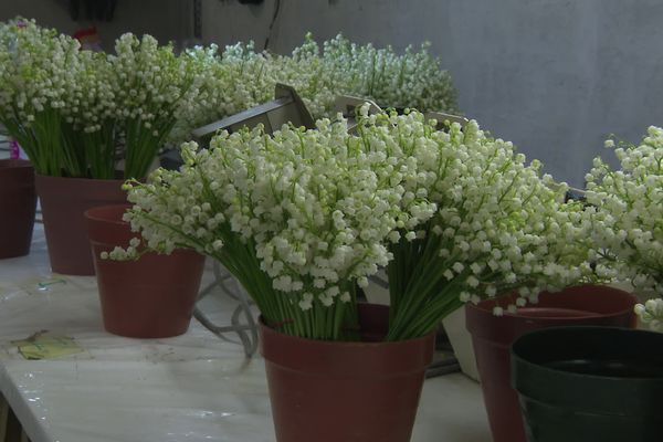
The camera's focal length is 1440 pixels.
Of the muguet bouquet @ (362, 221) and the paper scrap on table @ (46, 346), the shallower in depth is the muguet bouquet.
The depth at the terracotta pot @ (141, 281) is five feet.
The larger object between the muguet bouquet @ (362, 221) and the terracotta pot @ (141, 281) turns out to be the muguet bouquet.
The camera sees the pot rim @ (341, 341) at a depth of four feet.
